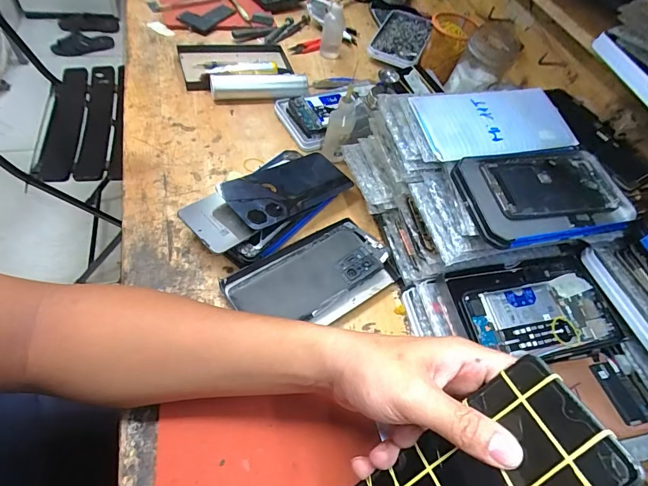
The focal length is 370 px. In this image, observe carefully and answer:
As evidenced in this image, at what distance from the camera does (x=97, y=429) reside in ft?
1.537

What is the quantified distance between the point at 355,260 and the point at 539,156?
0.217 m

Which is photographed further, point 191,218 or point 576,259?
point 576,259

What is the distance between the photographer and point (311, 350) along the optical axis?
265 millimetres

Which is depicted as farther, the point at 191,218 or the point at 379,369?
the point at 191,218

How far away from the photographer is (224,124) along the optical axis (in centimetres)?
51.6

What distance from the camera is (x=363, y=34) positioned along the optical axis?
0.713m

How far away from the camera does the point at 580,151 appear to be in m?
0.391

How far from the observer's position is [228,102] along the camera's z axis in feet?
1.789

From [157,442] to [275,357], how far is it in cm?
13.1

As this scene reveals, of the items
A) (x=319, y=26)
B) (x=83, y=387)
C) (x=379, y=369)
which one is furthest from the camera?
(x=319, y=26)

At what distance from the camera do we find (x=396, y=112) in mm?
387

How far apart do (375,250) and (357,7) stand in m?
0.596

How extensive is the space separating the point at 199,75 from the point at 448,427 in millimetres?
540

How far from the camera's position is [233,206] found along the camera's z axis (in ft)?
1.296

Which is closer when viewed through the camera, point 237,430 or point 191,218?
point 237,430

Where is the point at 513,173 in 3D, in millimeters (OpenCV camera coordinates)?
(187, -69, 369)

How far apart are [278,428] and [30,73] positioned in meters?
1.480

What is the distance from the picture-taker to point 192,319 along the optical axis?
282 millimetres

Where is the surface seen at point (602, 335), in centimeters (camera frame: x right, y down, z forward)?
(28.1, 9.3, 37.7)

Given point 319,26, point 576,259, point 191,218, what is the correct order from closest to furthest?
point 191,218
point 576,259
point 319,26

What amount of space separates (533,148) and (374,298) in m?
0.223

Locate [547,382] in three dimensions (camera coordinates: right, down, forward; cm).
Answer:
(13.0, 8.1, 21.7)
